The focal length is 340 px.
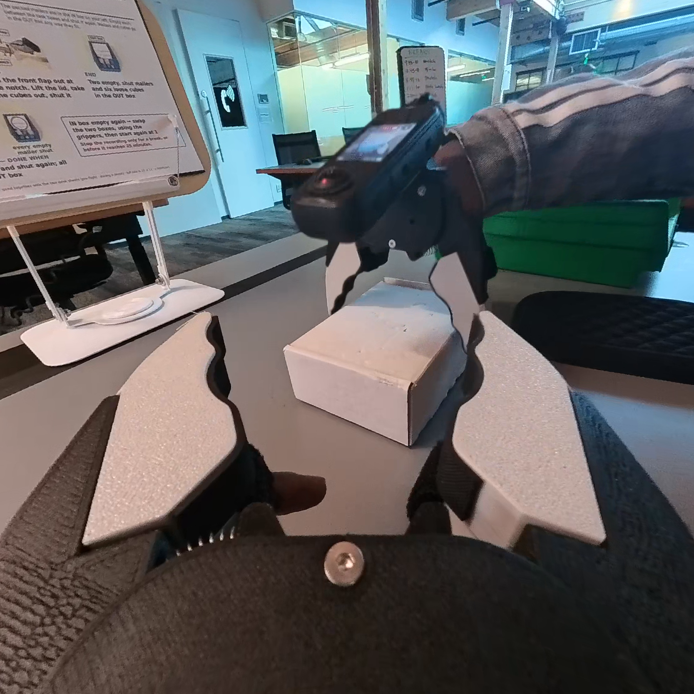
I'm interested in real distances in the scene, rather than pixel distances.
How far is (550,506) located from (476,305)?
0.613 ft

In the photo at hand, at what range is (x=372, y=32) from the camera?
3.815 m

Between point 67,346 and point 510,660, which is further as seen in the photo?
point 67,346

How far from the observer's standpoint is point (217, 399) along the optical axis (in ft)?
0.273

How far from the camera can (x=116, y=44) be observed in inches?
15.03

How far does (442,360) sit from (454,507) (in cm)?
17.3

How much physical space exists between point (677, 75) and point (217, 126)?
5.540 meters

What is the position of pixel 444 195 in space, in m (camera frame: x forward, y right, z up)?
(0.209, 0.063, 0.097)

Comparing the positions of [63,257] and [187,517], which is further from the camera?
[63,257]

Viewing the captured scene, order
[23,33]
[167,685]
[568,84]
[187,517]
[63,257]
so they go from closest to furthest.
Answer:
1. [167,685]
2. [187,517]
3. [568,84]
4. [23,33]
5. [63,257]

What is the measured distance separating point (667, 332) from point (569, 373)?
0.301 feet

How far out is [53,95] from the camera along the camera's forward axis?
0.348 meters

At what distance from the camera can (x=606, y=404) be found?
0.249 m

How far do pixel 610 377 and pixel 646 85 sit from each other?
216mm

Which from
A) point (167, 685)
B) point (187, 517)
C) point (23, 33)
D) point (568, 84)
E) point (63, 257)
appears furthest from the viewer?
point (63, 257)

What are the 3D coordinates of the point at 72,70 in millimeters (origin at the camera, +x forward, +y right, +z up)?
(357, -302, 306)

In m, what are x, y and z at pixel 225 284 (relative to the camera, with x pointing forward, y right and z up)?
(0.543, -0.198, 0.103)

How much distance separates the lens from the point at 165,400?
83 millimetres

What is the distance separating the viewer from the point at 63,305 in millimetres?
1778

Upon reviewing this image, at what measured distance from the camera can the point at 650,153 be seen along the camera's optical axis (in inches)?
9.44

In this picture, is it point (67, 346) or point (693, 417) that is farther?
point (67, 346)

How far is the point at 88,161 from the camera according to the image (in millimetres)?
372

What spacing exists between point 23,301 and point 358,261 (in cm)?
196.9
